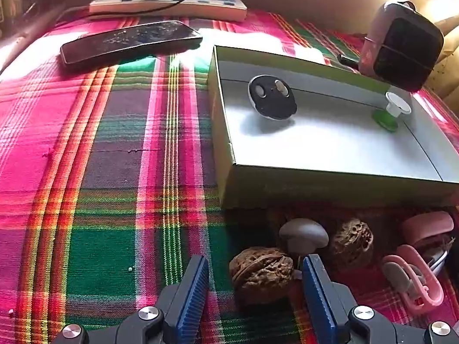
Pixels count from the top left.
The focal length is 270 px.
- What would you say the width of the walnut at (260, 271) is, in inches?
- 1.1 inches
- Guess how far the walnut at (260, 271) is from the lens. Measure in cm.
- 11.1 centimeters
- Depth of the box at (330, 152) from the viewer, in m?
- 0.206 meters
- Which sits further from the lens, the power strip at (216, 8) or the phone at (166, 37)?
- the power strip
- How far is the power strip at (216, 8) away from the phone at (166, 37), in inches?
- 6.0 inches
